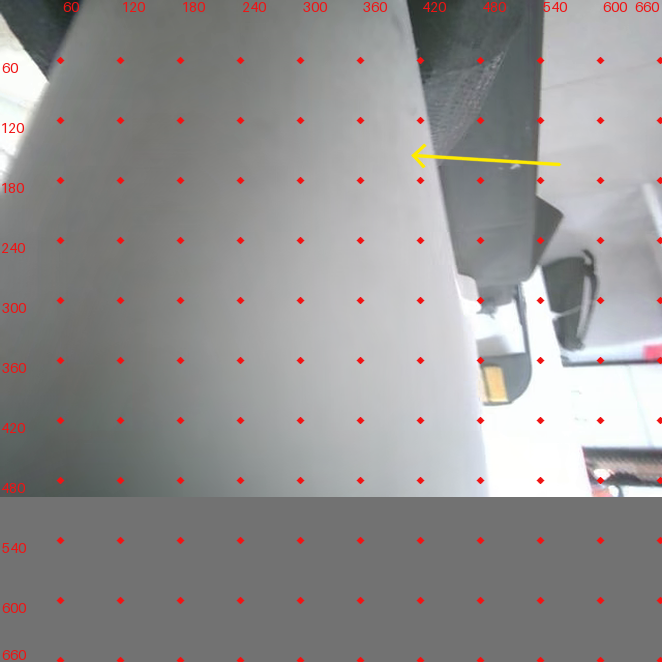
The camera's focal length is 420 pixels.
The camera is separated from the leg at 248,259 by 4 cm.
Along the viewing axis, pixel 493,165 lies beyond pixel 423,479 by 29 cm.
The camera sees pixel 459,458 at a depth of 4 cm.
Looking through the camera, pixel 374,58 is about 6 cm away.
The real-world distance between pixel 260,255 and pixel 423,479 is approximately 3 cm.
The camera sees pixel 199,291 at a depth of 4 cm.
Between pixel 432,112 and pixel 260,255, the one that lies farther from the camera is pixel 432,112.
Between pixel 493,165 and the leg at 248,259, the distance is 33 cm.
